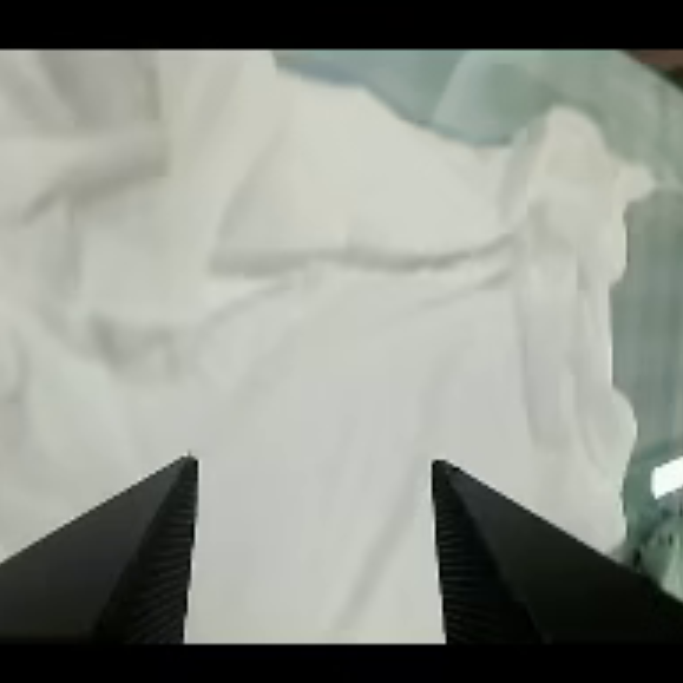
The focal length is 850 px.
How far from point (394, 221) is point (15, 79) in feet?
0.72

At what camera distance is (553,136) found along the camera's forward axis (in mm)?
594

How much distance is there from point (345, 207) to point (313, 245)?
0.101 feet

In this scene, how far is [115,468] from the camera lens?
1.065 feet

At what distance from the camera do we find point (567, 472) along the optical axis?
25.34 inches

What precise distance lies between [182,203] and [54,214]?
2.32 inches

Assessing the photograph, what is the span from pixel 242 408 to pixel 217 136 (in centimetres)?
11.8

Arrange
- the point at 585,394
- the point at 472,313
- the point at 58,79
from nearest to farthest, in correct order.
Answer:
1. the point at 58,79
2. the point at 472,313
3. the point at 585,394

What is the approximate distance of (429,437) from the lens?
494 mm

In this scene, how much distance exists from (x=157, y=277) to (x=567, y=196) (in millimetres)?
375

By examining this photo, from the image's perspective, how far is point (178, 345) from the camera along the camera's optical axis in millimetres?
347

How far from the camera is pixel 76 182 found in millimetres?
309

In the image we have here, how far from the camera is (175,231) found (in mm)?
344

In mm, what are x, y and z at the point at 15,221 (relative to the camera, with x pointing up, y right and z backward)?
(41, -111, -290)

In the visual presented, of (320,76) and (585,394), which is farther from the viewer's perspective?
(585,394)

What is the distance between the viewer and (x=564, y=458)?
638 mm

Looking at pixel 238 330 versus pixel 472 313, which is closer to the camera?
pixel 238 330

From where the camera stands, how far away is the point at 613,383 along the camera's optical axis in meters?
0.71

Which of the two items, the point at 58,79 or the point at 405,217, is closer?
the point at 58,79

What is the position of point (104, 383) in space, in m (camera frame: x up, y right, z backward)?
(-0.016, -0.089, -0.320)

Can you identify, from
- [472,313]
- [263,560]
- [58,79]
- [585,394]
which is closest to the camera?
[58,79]

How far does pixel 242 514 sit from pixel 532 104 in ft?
1.14

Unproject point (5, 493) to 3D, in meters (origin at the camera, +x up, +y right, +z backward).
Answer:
(-0.052, -0.116, -0.290)
